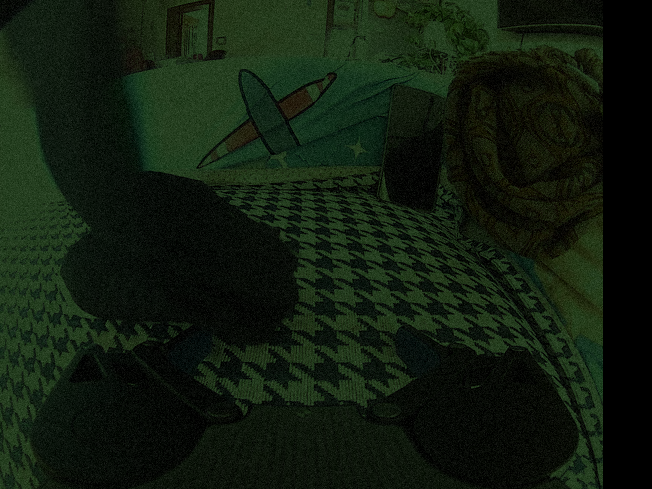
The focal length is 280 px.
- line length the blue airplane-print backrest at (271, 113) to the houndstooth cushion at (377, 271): 250 mm.
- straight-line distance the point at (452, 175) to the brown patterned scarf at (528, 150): 65 mm.
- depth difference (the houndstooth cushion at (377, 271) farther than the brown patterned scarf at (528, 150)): 81 mm.
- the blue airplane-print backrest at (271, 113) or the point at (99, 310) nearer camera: The point at (99, 310).
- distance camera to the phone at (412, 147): 325 mm.
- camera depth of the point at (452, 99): 156 mm.
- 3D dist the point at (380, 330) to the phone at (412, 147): 268 mm.
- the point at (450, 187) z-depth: 319 mm.
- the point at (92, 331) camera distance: 141 mm.
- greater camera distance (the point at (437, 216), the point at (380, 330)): The point at (437, 216).
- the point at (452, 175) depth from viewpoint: 181 mm.
